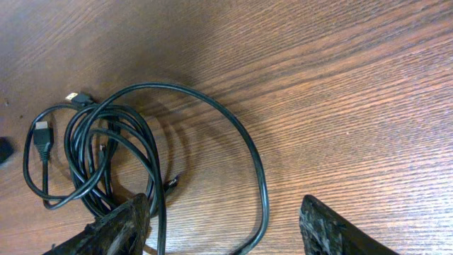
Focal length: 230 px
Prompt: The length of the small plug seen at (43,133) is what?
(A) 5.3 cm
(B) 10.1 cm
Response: A

